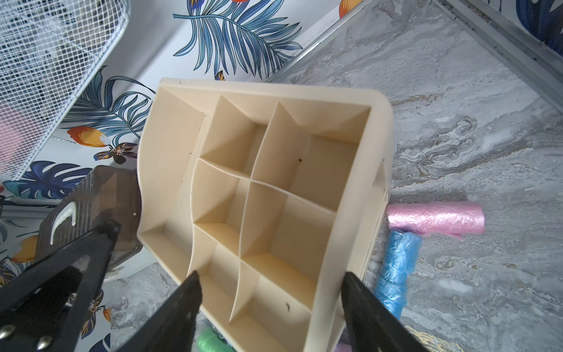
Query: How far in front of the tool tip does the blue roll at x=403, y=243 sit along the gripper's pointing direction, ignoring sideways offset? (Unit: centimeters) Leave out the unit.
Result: 14.0
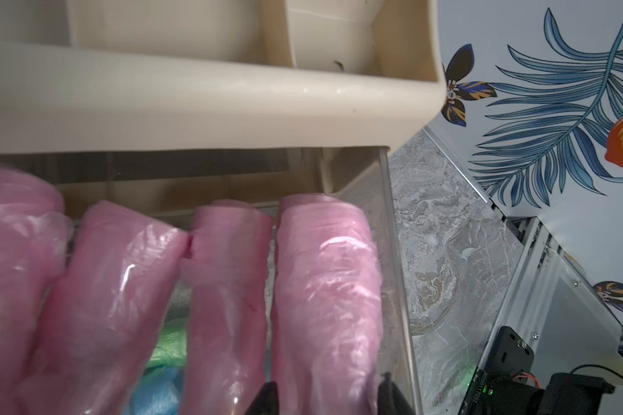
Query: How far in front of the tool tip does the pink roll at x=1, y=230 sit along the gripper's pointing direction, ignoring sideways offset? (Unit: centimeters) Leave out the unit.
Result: 1.6
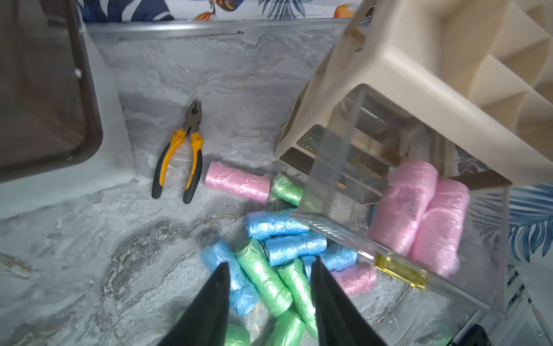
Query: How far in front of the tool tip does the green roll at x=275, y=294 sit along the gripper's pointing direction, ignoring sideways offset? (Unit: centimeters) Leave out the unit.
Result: 10.6
